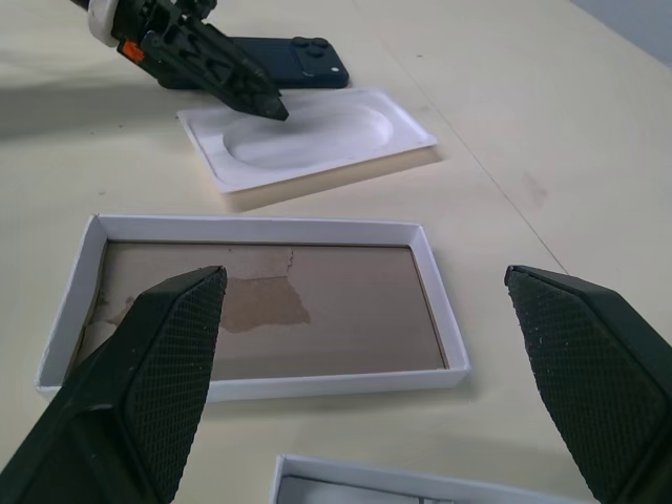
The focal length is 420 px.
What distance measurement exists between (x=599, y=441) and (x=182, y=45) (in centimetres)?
27.5

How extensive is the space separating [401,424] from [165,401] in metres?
0.15

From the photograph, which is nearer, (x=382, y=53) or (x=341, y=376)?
(x=341, y=376)

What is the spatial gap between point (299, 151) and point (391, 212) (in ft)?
0.28

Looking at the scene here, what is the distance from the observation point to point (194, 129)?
0.29 meters

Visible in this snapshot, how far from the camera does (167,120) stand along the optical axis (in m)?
0.31

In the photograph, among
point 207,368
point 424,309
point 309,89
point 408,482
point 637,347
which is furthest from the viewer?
point 309,89

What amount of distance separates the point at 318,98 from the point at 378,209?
0.405ft

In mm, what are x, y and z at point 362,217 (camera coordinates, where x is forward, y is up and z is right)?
(274, 22, 21)

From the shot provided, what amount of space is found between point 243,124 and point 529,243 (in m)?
0.22

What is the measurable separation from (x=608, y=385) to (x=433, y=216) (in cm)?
22.6

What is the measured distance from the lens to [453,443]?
186 mm

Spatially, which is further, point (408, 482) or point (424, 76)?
point (424, 76)

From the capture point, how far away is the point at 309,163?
30.3cm

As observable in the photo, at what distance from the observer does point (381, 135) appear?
1.104ft

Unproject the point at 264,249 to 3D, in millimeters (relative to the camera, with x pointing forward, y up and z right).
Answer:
(242, 1, -39)

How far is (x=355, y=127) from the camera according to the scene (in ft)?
1.12

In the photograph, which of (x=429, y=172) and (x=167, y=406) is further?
(x=429, y=172)

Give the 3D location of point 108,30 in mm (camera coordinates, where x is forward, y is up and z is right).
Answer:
(241, 130, -131)

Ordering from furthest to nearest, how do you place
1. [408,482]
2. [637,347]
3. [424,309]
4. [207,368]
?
[424,309] > [408,482] > [207,368] > [637,347]

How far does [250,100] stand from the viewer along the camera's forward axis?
0.28 metres

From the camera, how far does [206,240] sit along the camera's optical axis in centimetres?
23.8

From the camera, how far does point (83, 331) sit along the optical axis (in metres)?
0.19
